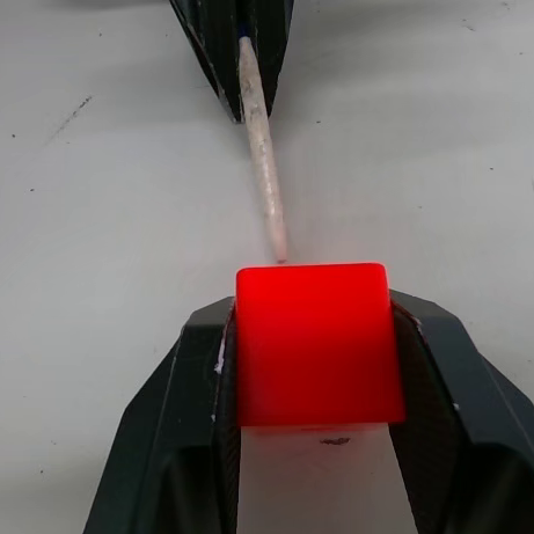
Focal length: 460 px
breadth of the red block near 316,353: 2.8 centimetres
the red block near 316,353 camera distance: 7.9 centimetres
